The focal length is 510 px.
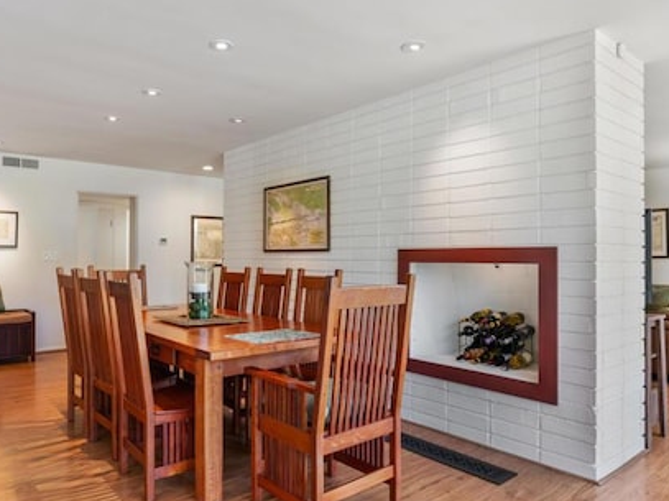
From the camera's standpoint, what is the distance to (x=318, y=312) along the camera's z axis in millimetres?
3338

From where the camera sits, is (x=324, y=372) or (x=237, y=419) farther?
(x=237, y=419)

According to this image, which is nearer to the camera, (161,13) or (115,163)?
(161,13)

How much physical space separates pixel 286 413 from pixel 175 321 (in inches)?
46.6

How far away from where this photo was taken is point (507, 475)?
291 centimetres

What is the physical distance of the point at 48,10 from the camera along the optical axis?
2356 mm

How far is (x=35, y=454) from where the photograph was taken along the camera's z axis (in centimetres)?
284

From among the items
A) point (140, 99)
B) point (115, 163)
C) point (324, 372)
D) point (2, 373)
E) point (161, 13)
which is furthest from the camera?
point (115, 163)

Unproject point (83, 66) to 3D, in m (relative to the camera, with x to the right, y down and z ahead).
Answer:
(-1.59, -1.16, 3.08)

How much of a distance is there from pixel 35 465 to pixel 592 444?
3.03m

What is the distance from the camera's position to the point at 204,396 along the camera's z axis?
7.67 ft

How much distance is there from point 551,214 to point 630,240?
54cm

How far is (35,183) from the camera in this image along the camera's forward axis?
18.8 feet

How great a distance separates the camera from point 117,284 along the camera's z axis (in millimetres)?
2411

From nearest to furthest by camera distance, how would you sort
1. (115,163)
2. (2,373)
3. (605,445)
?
(605,445)
(2,373)
(115,163)

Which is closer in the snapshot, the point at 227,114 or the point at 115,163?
the point at 227,114

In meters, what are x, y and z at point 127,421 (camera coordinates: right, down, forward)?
(-1.11, 0.91, 2.63)

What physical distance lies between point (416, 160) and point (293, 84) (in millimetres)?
1028

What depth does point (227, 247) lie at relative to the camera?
571cm

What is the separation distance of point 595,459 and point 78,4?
3481 mm

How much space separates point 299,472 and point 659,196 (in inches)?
275

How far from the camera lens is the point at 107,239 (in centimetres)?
776

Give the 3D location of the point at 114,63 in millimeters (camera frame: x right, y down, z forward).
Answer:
(-1374, -1168, 3058)
